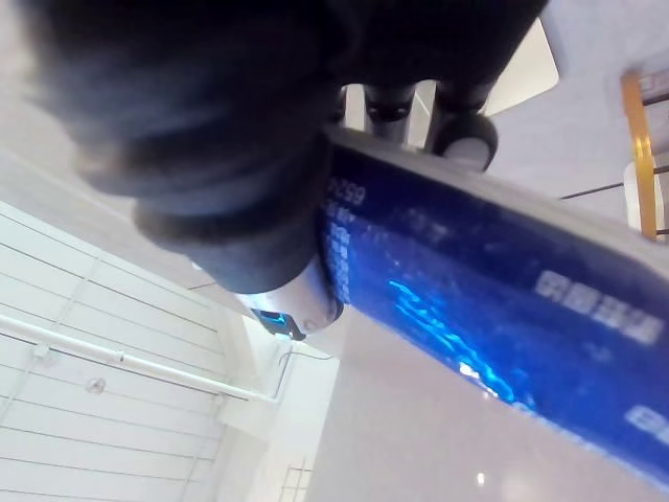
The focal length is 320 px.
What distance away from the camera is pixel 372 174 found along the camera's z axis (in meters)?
0.08

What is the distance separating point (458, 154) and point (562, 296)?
6.0 centimetres

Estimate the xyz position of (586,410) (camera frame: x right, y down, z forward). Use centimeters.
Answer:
(5.4, 3.1, 6.5)

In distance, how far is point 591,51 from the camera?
313 mm

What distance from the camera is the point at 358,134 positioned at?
89mm

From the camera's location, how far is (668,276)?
0.06m

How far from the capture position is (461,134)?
0.332 feet

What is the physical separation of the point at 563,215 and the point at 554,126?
1.394 ft

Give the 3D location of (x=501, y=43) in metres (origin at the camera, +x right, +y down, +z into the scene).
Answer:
(0.037, -0.046, 0.066)

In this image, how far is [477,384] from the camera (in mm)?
81

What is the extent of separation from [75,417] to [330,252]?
2.43 meters

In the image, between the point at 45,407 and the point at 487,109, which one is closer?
the point at 487,109

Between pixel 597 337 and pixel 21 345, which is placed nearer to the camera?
pixel 597 337

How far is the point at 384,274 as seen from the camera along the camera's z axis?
8.3cm

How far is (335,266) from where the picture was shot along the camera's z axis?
93 mm

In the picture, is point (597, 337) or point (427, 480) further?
point (427, 480)

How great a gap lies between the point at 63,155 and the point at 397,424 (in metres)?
0.99

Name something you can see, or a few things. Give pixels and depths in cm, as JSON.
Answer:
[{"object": "blue tube", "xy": [502, 325], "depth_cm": 6.9}]
